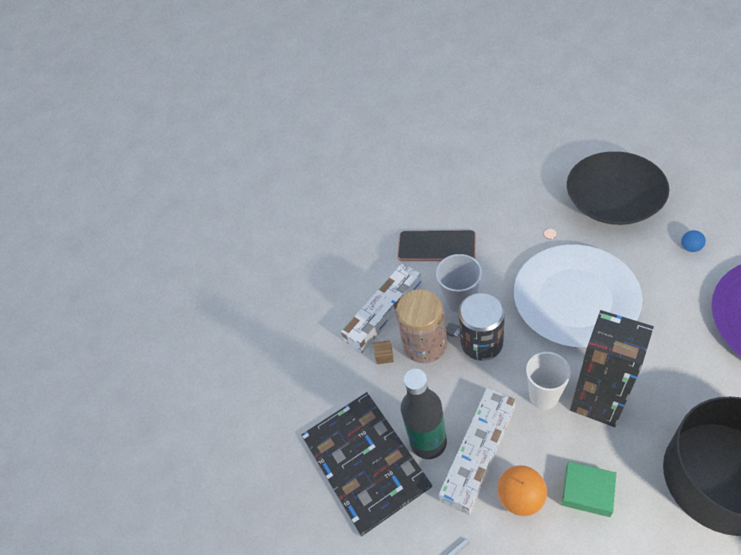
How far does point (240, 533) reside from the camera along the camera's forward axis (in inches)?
38.54

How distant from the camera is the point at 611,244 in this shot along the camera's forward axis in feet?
3.877

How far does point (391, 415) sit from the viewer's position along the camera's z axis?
1.053 metres

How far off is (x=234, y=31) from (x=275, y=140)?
0.503 metres

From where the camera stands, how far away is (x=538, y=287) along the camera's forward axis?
3.759 feet

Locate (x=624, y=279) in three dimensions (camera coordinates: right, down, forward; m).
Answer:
(0.453, 0.003, 1.119)

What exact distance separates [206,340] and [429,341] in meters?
0.442

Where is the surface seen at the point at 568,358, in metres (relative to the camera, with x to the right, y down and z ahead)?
(0.336, 0.138, 1.063)

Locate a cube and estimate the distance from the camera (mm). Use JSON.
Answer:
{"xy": [383, 352], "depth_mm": 1090}

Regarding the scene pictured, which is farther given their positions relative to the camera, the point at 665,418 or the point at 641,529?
the point at 665,418

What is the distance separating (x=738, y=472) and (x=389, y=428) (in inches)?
20.48

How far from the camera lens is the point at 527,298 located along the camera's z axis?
1.128 metres

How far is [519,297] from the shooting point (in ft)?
3.697

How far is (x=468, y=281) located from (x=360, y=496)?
0.424 meters

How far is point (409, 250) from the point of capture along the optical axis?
123.6 cm

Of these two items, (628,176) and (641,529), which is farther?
(628,176)

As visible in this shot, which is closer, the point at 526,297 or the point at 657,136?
the point at 526,297

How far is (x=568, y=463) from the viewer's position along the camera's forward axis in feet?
3.066

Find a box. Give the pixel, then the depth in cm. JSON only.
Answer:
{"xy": [380, 308], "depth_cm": 113.5}
